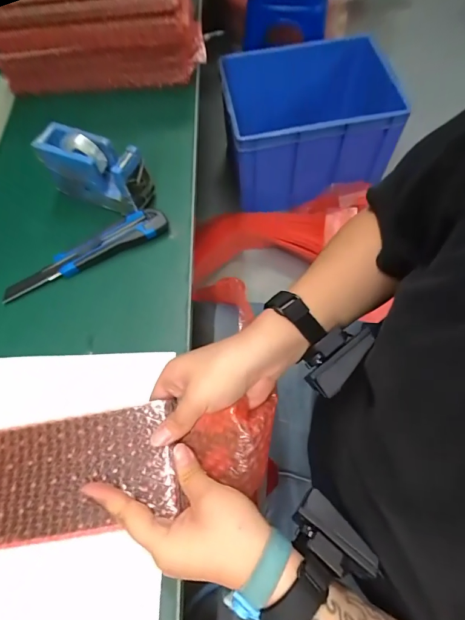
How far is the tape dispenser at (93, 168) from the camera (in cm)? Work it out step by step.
Edges: (31, 146), (155, 192)
True span ≈ 16.9 cm
Apparent span = √((155 − 31)² + (192 − 146)²) = 132 px
Focal length ≈ 360 px
Depth = focal length × true span / apparent span = 360 × 16.9 / 132 = 46.1 cm
